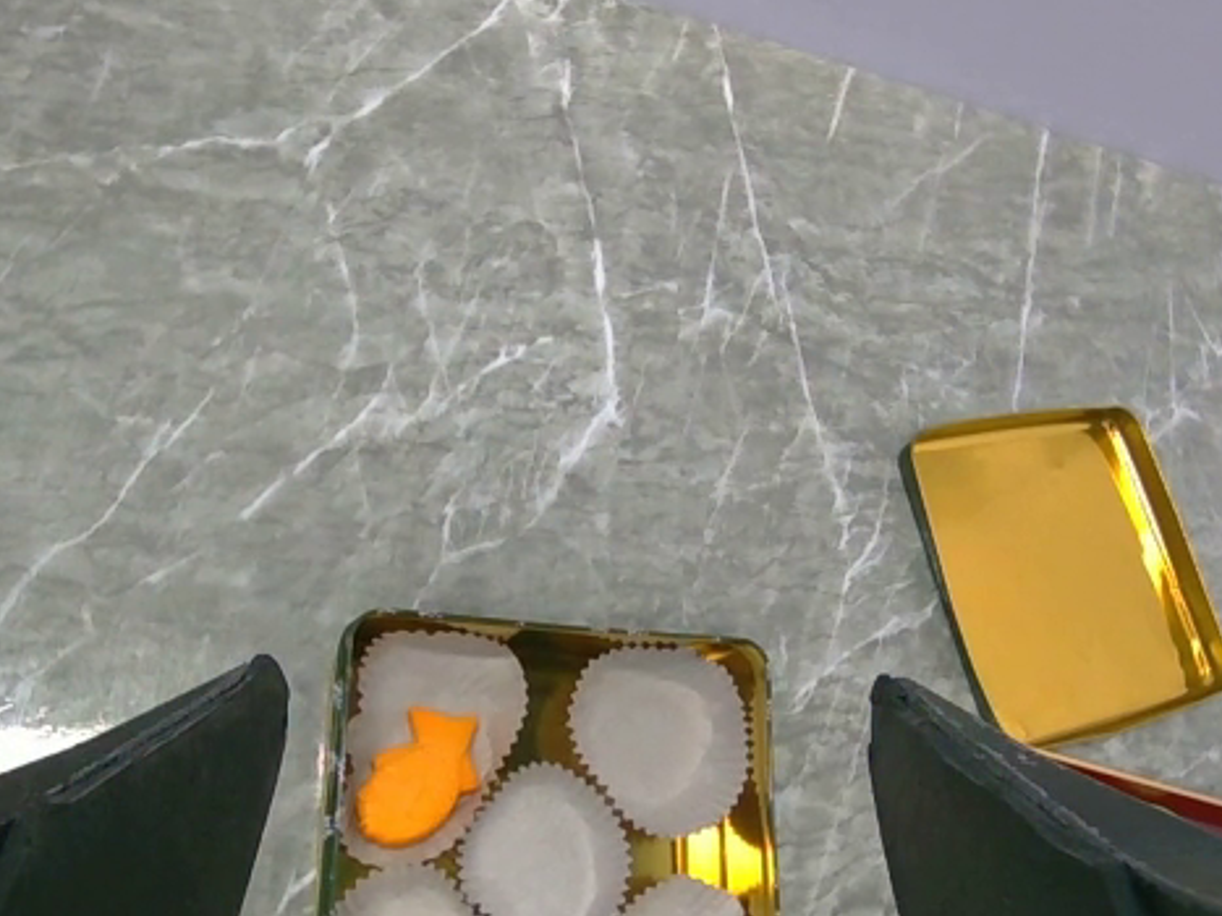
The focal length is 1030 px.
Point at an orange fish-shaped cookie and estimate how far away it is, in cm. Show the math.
Position in the image: (417, 781)
Opposite edges: (380, 842), (465, 717)
Size in pixels = sqrt((465 - 380)^2 + (842 - 717)^2) = 151 px
Real size: about 5.8 cm
Depth = focal length * real size / size in pixels = 1030 * 5.8 / 151 = 39.6 cm
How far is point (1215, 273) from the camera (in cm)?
69.1
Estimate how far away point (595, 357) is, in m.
0.497
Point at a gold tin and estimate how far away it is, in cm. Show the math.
Position in the image: (731, 854)
Opposite edges: (317, 864), (773, 864)
Size in pixels = 773 - 317 = 456 px
Real size: about 17.7 cm
Depth = focal length * real size / size in pixels = 1030 * 17.7 / 456 = 40.0 cm
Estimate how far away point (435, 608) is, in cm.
43.3
